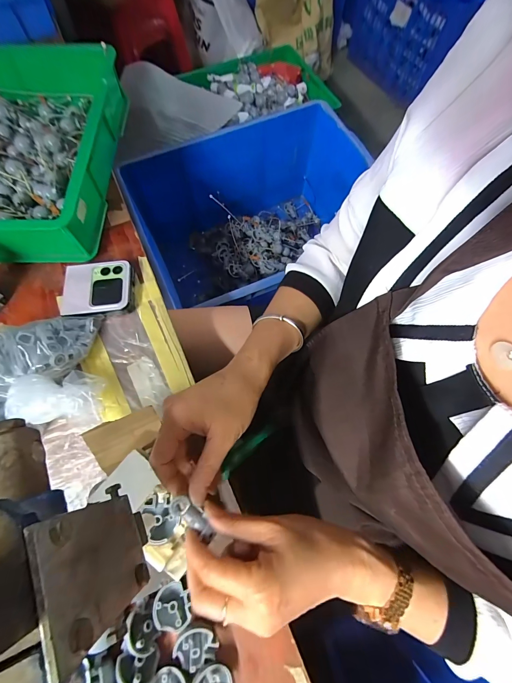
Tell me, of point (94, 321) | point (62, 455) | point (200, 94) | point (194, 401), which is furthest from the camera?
point (200, 94)

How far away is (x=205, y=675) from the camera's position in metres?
0.264

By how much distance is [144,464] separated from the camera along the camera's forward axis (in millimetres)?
293

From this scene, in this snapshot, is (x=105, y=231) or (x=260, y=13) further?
(x=260, y=13)

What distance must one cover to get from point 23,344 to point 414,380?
41.5cm

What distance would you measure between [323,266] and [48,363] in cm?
33.3

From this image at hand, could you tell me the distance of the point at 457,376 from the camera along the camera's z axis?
0.201m

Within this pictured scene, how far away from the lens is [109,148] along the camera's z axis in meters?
0.526

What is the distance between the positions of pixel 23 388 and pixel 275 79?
4.310 feet

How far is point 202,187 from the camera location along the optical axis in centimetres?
85.6

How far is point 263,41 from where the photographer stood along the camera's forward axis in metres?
2.095

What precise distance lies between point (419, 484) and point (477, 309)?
10.4 cm

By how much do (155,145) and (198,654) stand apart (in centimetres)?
124.9

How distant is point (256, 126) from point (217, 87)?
0.687m

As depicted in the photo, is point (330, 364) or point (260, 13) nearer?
point (330, 364)

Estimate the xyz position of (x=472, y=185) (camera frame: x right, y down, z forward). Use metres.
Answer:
(0.125, -0.090, 0.174)

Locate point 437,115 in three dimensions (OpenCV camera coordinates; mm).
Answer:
(111, -138, 185)

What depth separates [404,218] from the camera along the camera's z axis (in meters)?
0.214

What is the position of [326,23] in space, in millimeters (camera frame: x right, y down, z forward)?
(452, -2046, 1950)

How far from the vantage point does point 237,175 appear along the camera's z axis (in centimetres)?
86.3

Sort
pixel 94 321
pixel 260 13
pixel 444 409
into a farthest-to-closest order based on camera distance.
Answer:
pixel 260 13
pixel 94 321
pixel 444 409

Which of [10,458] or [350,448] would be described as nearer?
[10,458]

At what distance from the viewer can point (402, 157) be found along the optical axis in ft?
0.668
